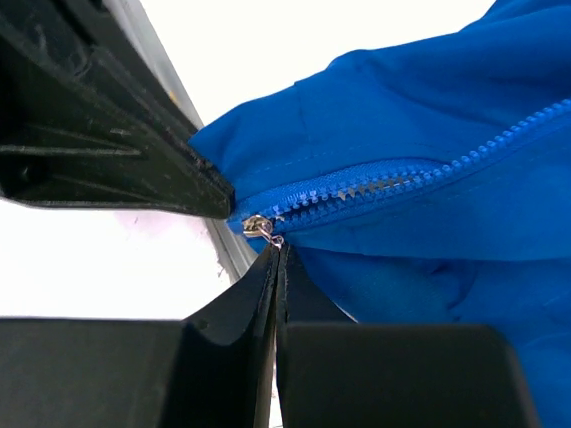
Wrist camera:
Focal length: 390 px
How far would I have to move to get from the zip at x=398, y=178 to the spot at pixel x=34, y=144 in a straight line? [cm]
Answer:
11.9 cm or so.
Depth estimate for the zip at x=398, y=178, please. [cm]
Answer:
Roughly 12.9 cm.
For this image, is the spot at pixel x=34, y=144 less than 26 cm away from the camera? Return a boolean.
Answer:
true
